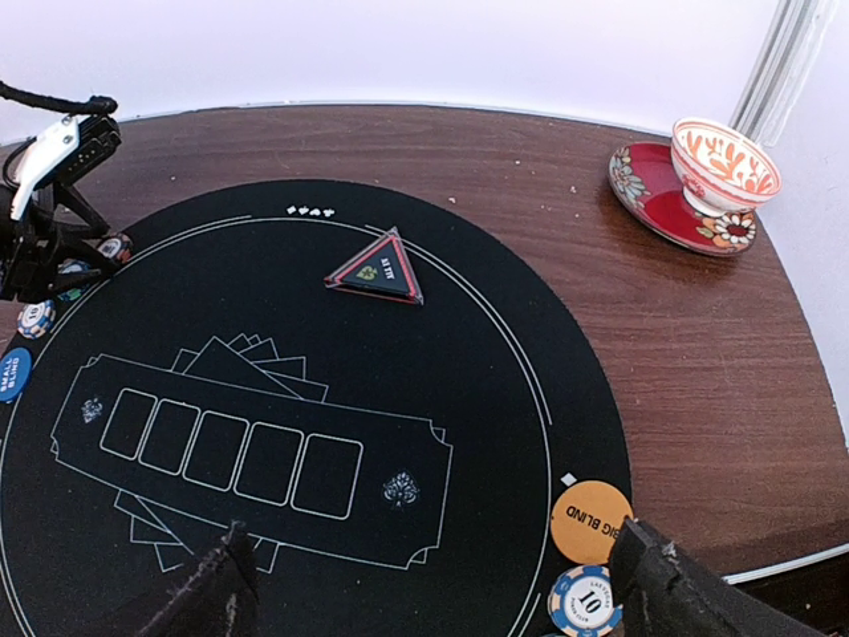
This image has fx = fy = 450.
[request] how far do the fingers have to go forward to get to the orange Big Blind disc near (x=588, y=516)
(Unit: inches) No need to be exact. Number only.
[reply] 4
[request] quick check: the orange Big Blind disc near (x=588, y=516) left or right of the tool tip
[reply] right
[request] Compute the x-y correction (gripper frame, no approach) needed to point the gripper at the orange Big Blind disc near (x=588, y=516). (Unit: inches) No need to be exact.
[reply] right 3; down 4
